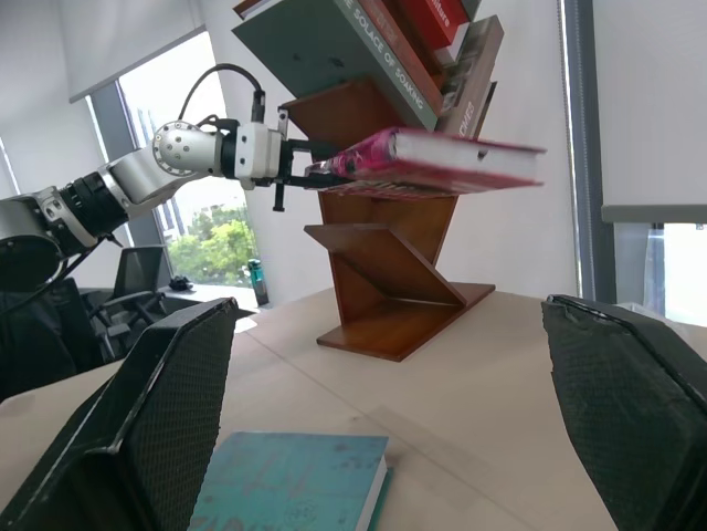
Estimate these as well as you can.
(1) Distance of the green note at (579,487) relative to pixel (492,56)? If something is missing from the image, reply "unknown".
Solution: unknown
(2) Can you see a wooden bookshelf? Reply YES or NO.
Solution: YES
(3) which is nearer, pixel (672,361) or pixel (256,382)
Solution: pixel (672,361)
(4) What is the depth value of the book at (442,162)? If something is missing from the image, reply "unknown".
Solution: 29.8 cm
